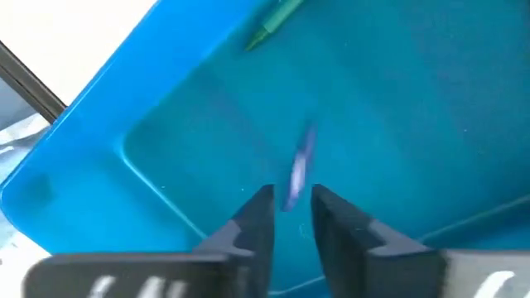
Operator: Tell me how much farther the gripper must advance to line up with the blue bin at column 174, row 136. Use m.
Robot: 0.061 m
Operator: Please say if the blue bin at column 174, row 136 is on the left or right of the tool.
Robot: left
